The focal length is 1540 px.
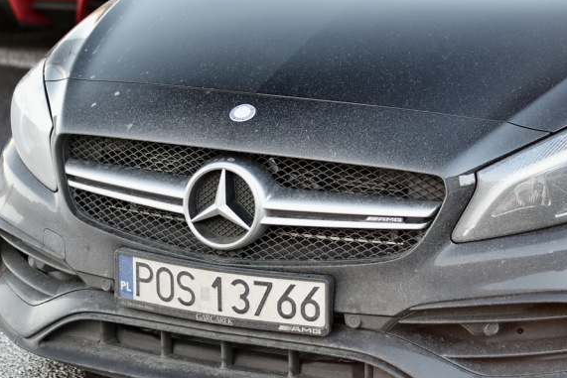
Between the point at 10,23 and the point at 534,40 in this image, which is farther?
the point at 10,23

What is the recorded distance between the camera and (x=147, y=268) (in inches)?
140

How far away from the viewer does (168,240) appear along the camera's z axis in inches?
141

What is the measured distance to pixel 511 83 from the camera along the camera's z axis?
12.0 feet

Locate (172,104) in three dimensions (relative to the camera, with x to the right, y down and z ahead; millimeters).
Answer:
(-265, -202, 3693)

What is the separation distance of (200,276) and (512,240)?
708 mm

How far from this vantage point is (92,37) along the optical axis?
4.16 m

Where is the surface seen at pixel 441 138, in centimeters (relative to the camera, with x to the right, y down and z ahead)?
(36, -11, 347)

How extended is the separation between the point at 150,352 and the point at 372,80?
83 cm

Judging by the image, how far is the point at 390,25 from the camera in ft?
13.1

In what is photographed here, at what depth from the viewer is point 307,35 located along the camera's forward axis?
156 inches

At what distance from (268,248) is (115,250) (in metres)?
0.38

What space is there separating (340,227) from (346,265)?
85 millimetres

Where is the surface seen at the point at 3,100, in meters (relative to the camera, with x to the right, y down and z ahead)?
(-1.33, -0.42, 7.37)

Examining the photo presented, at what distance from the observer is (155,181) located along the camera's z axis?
3591 millimetres

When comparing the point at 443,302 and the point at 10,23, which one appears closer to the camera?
the point at 443,302

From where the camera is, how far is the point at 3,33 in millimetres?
9059

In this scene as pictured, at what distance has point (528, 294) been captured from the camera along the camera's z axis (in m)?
3.40

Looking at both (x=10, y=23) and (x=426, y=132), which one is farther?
(x=10, y=23)

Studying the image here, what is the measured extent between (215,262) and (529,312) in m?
0.71

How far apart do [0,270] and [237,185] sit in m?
0.86
